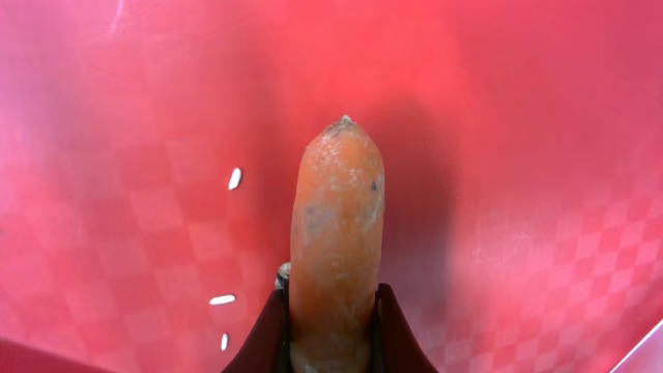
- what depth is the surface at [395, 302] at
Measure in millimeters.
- Looks like 82 mm.
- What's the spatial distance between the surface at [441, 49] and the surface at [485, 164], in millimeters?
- Around 44 mm, point to point.
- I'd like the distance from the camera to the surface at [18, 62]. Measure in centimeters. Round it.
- Depth: 8 cm.
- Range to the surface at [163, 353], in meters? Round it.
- It's about 0.11 m away.
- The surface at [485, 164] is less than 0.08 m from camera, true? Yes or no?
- no
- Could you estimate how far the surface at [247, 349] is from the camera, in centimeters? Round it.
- The surface at [247, 349] sits about 6 cm away.
